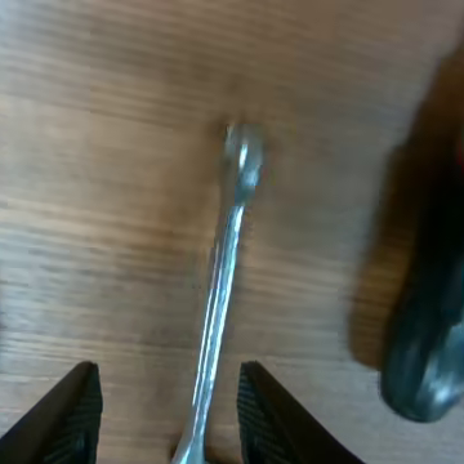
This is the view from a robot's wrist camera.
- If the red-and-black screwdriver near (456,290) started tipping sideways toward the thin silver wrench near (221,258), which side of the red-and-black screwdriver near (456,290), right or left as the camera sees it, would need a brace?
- left
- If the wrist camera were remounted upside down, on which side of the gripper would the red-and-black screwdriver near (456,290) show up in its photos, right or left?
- left
